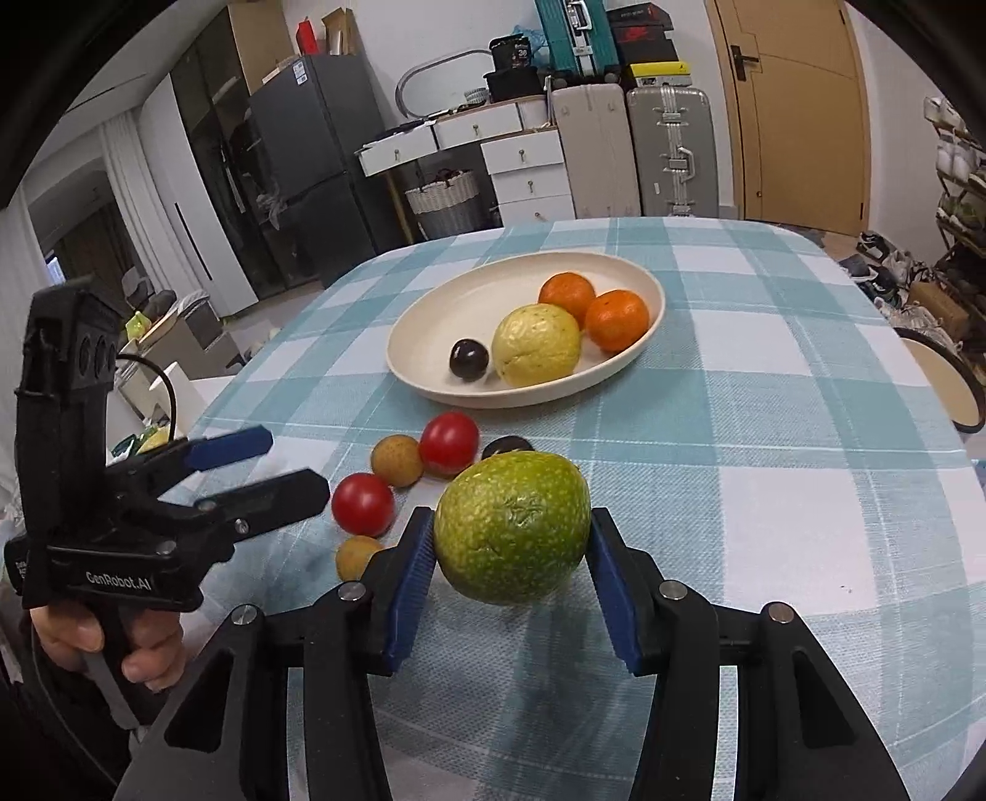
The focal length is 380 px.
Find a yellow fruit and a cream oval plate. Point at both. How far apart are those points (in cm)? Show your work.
Yellow fruit: pixel (395, 463), depth ≈ 17.7 cm
Cream oval plate: pixel (470, 304), depth ≈ 31.5 cm
Offset across the image ≈ 12.6 cm
Depth offset = 31.5 - 17.7 = 13.8 cm
Total distance = √(offset across the image² + depth offset²) = √(12.6² + 13.8²) = 18.7 cm
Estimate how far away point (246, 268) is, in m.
2.174
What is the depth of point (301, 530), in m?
0.187
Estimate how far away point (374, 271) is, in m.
0.507
